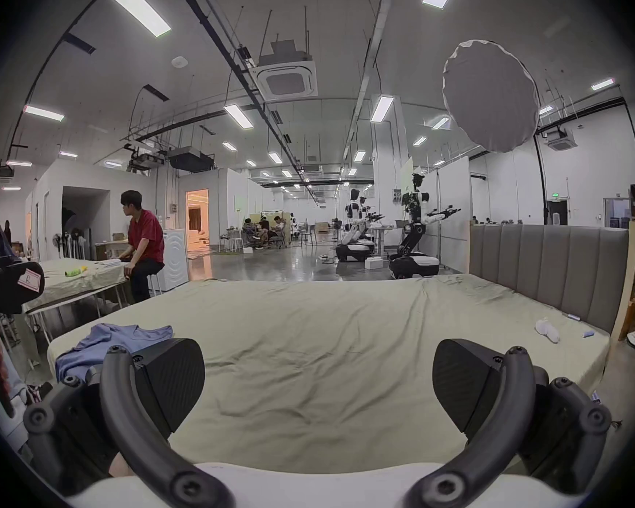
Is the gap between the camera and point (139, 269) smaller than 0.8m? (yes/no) No
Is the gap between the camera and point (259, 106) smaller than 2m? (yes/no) No
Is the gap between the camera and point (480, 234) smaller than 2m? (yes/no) Yes
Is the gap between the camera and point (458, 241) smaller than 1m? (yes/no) No
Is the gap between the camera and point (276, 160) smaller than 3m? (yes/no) No
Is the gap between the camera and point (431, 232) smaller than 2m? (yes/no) No
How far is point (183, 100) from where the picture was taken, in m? That's 4.6m.
